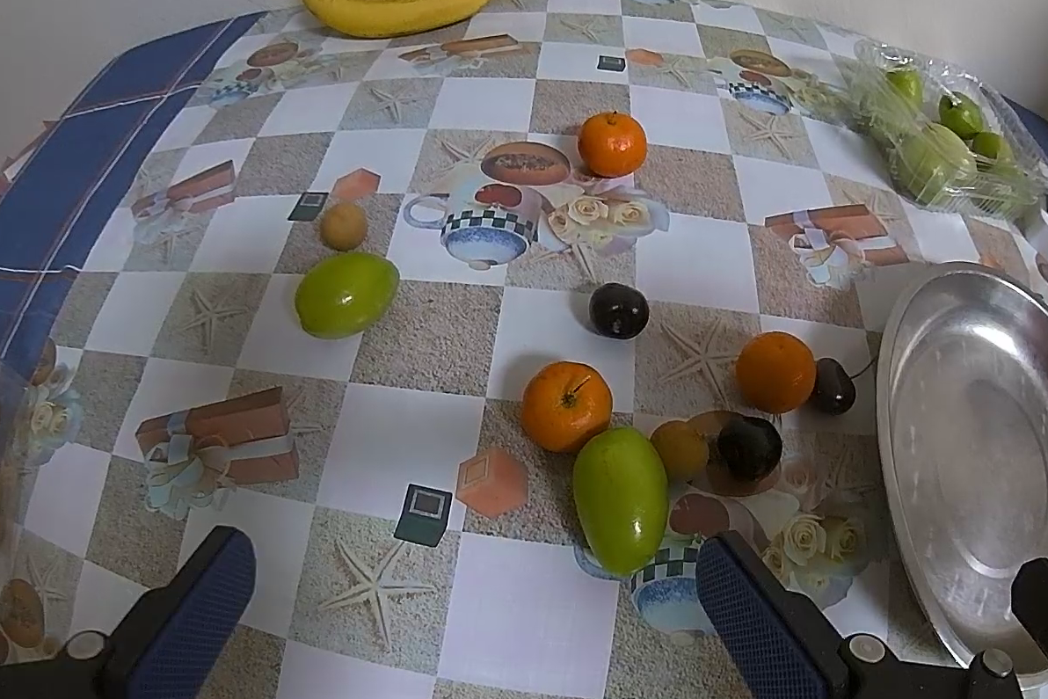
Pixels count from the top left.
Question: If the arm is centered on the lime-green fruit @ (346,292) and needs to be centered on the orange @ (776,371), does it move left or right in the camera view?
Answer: right

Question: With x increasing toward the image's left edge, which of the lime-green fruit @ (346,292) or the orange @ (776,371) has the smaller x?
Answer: the orange

